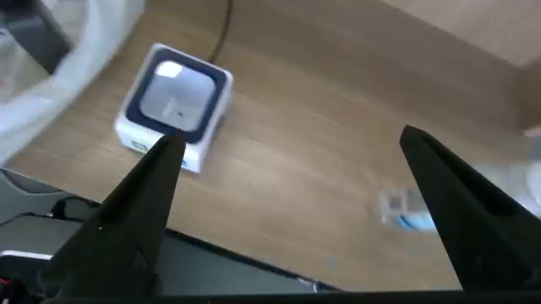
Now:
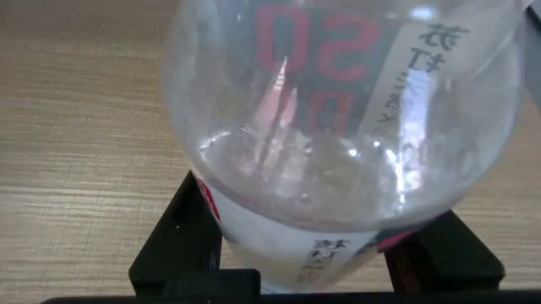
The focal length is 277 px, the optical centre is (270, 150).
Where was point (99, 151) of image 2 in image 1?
[293, 148]
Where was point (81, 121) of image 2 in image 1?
[286, 128]
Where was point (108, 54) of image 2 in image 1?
[301, 90]
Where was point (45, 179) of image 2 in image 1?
[270, 155]
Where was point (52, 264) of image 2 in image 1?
[272, 197]
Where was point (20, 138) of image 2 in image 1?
[259, 129]
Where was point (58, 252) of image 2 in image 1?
[275, 192]
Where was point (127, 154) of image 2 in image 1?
[306, 153]
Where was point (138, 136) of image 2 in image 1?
[312, 145]
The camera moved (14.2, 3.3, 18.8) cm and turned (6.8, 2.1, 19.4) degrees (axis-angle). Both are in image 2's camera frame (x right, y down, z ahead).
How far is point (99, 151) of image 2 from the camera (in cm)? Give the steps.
In image 1: (293, 148)
Lens distortion: small
Without the rotation = (293, 148) rotated by (-6.8, -2.1, -19.4) degrees = (287, 174)
Shift in x = 287 - 99 = 188 px
Pixels from centre = 287 - 270 = 17 px
Depth = (focal length × move right - pixels from centre × move ahead) / shift = (277 × 14.2 - 17 × 18.8) / 188 = (3933.4 - 319.6) / 188 = 3613.8 / 188 = 19.2 cm
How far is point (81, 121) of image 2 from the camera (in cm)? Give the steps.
In image 1: (286, 128)
Lens distortion: small
Without the rotation = (286, 128) rotated by (-6.8, -2.1, -19.4) degrees = (273, 158)
Shift in x = 273 - 81 = 192 px
Pixels from centre = 273 - 270 = 3 px
Depth = (focal length × move right - pixels from centre × move ahead) / shift = (277 × 14.2 - 3 × 18.8) / 192 = (3933.4 - 56.4) / 192 = 3877 / 192 = 20.2 cm
